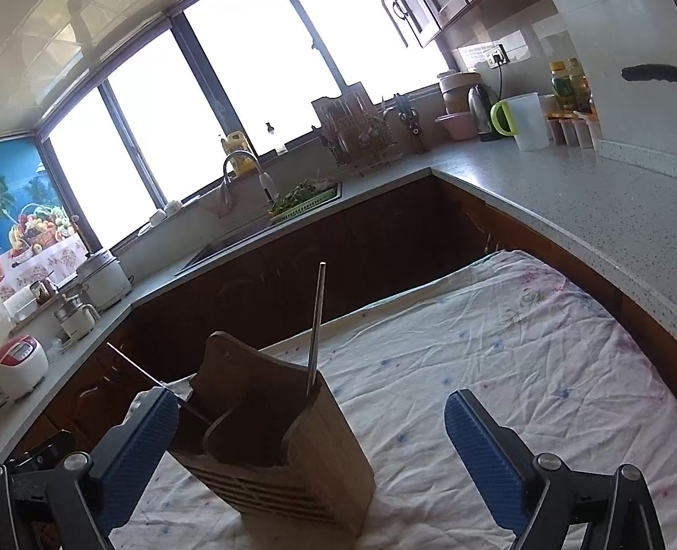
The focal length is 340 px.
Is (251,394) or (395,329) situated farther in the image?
(395,329)

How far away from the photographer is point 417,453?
0.924 feet

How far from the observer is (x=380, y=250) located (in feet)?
4.164

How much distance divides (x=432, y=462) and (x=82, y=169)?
2.615 meters

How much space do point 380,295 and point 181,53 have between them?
5.952ft

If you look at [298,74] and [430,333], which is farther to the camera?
[298,74]

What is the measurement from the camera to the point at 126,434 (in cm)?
7.3

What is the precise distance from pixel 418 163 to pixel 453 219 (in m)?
0.291

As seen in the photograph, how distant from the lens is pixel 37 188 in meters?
1.571

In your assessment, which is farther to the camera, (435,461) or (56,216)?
(56,216)

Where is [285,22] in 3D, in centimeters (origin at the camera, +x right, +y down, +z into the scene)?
(-26.5, -145.6, 153.5)

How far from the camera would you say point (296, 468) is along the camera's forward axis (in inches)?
7.09

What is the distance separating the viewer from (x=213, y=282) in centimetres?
132.9

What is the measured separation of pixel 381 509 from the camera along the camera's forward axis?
239 millimetres

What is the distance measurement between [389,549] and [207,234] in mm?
1851

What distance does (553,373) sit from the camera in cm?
28.3

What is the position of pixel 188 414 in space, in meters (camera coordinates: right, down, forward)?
(-0.132, 0.124, 0.262)

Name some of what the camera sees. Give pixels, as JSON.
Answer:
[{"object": "wooden utensil holder", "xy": [279, 445]}]
